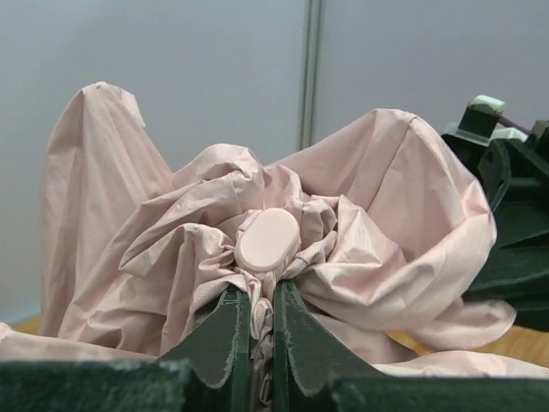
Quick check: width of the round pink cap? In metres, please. ~0.017 m
